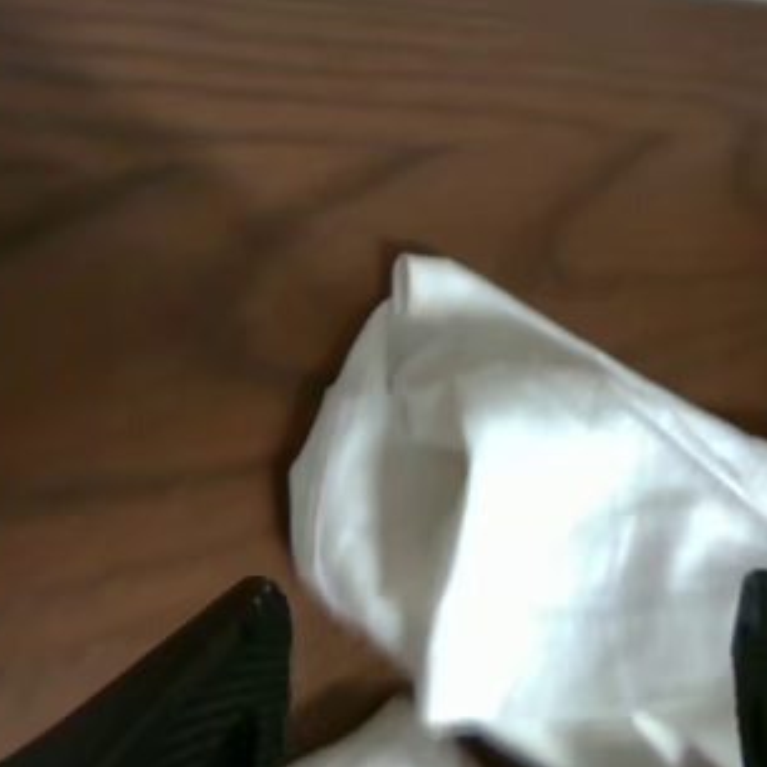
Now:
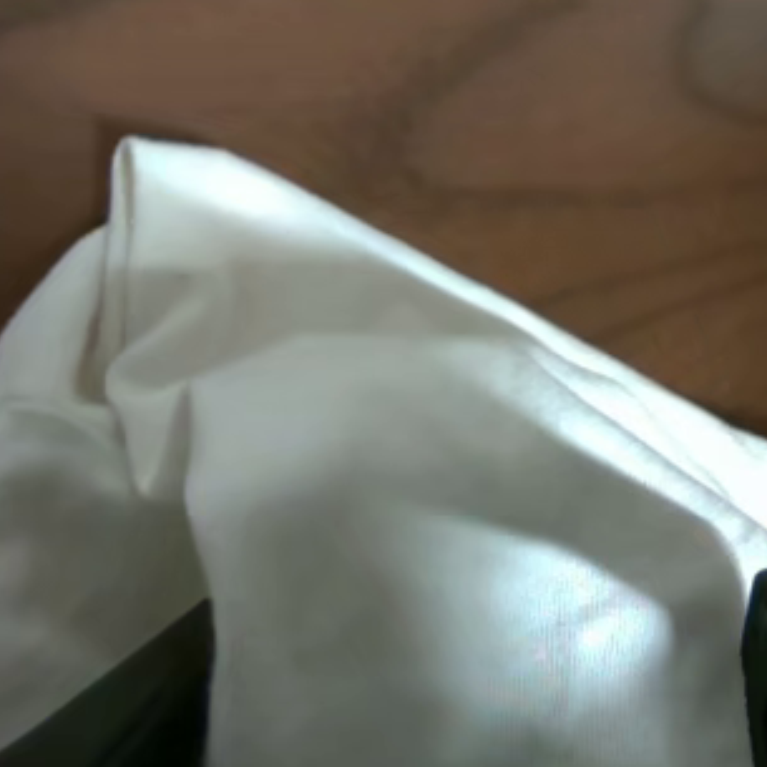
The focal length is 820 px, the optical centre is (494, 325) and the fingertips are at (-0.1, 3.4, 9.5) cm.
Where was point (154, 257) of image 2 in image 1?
[416, 317]
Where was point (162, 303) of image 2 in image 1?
[419, 342]
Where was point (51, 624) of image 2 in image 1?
[381, 508]
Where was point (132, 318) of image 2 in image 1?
[404, 348]
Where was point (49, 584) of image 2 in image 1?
[380, 487]
